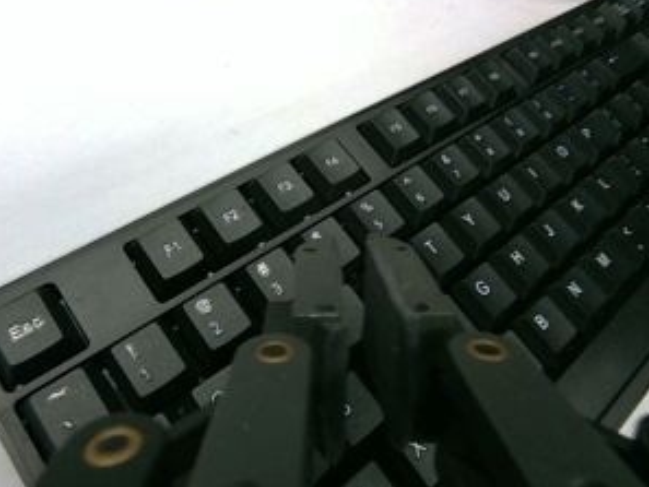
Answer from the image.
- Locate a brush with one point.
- No brush in view, so I can't say.
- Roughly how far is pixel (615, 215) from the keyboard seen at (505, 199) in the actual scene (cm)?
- 4.9 cm
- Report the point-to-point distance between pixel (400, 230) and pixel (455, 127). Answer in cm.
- 5.4 cm
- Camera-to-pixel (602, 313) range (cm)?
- 15.7 cm
